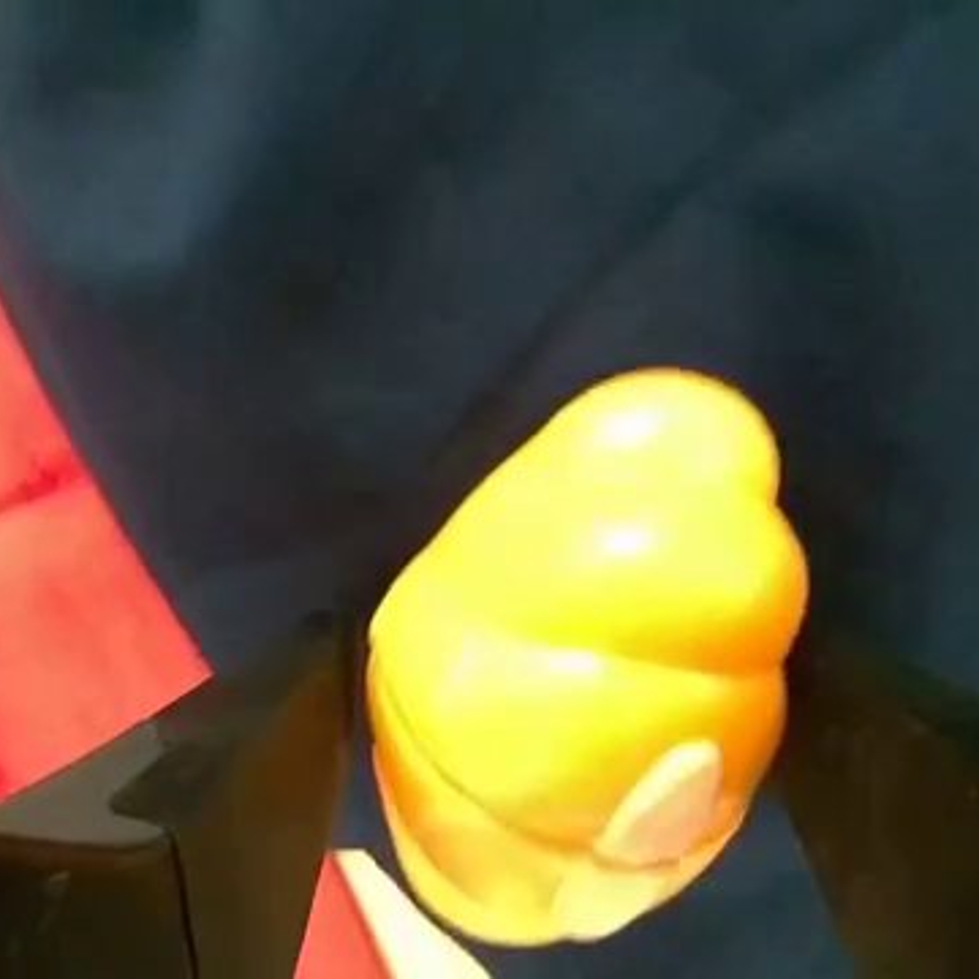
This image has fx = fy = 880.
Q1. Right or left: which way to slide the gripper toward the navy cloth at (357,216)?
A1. left

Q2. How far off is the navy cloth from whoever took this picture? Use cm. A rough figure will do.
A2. 9 cm

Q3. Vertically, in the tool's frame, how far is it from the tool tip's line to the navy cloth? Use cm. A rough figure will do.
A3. 5 cm up

